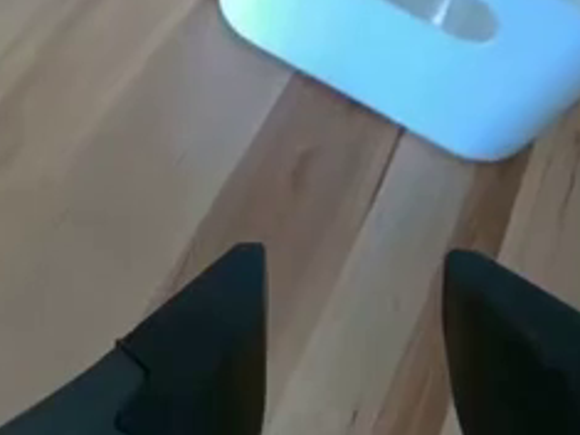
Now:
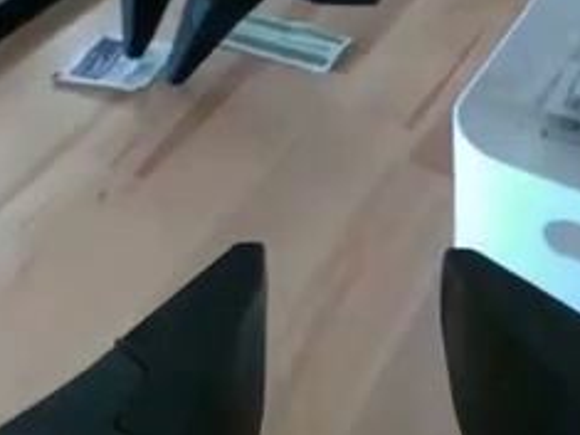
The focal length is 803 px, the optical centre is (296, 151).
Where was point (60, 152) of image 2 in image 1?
out of view
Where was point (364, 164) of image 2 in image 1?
out of view
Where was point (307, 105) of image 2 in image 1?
out of view
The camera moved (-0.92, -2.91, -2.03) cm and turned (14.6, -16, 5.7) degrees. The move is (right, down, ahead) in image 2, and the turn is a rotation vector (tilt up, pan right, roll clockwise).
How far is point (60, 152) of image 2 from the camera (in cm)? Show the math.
Match in image 1: out of view, so can't triangulate
Depth by eye: about 37.6 cm
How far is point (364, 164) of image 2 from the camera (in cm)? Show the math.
Match in image 1: out of view, so can't triangulate
Depth by eye: about 36.2 cm
